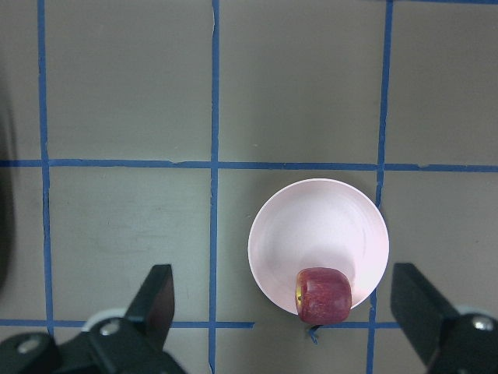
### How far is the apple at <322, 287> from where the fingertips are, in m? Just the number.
0.328

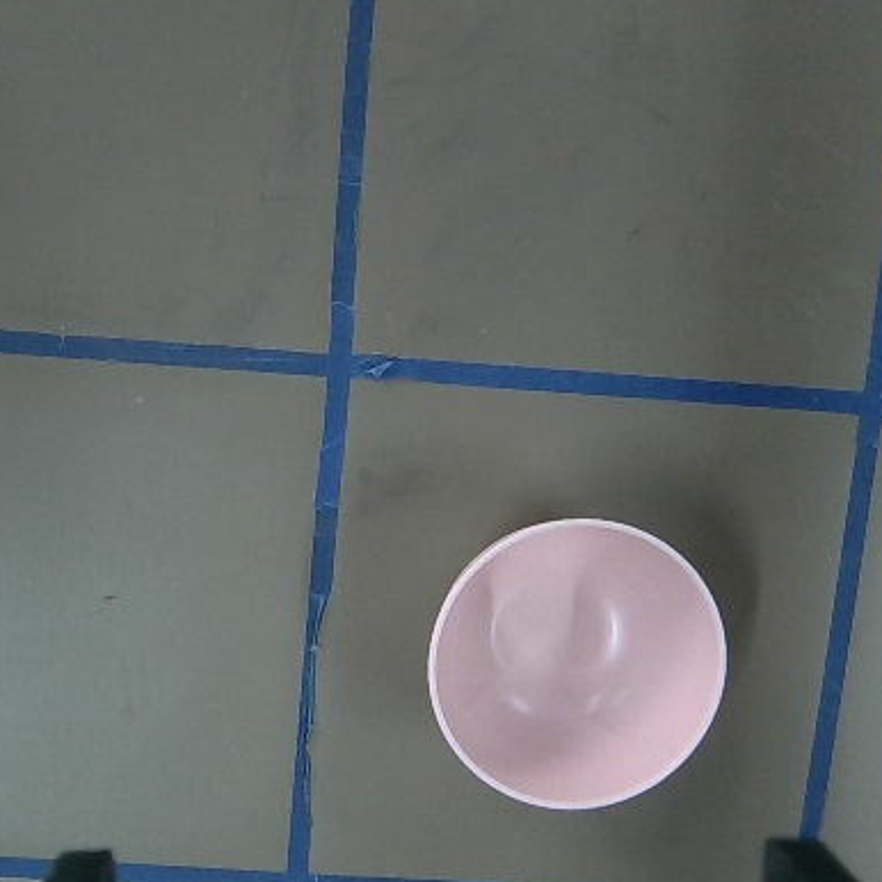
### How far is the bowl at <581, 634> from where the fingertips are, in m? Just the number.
0.326

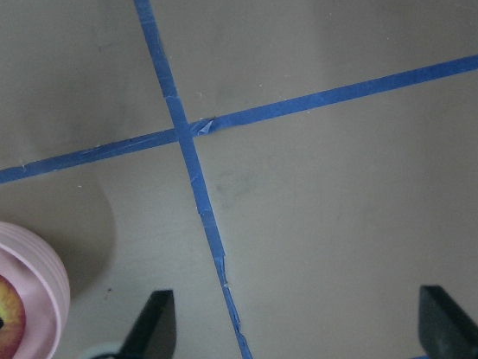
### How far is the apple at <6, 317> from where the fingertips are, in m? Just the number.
0.199

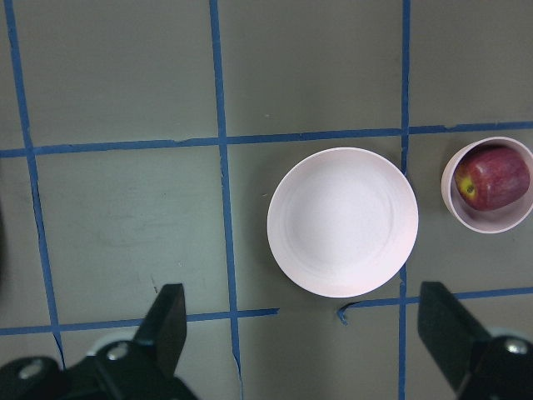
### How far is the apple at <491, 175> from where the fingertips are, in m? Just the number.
0.397

